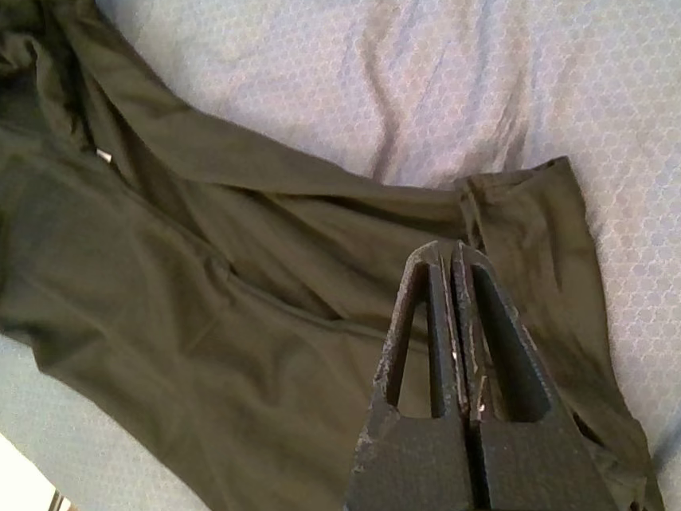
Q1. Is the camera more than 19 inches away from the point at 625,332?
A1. no

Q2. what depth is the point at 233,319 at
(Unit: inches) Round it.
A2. 12 inches

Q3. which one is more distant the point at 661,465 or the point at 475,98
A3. the point at 475,98

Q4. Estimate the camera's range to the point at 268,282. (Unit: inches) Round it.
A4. 12 inches

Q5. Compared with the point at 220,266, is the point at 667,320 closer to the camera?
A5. yes

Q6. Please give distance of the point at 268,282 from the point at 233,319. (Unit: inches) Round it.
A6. 1 inch

